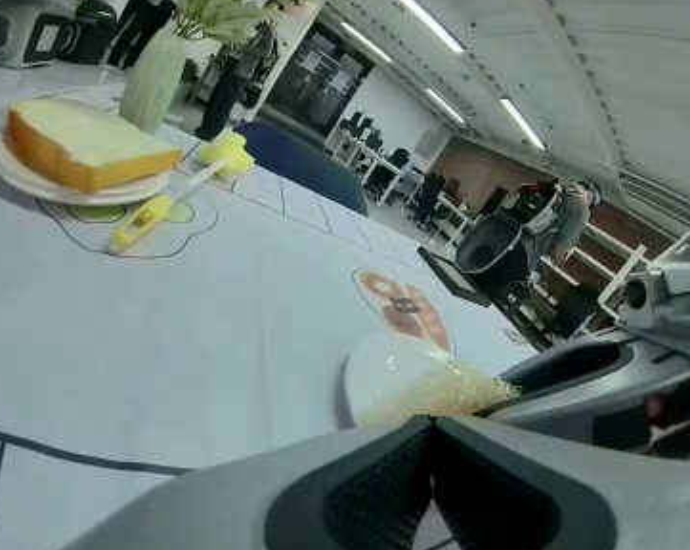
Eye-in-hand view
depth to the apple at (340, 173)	not found
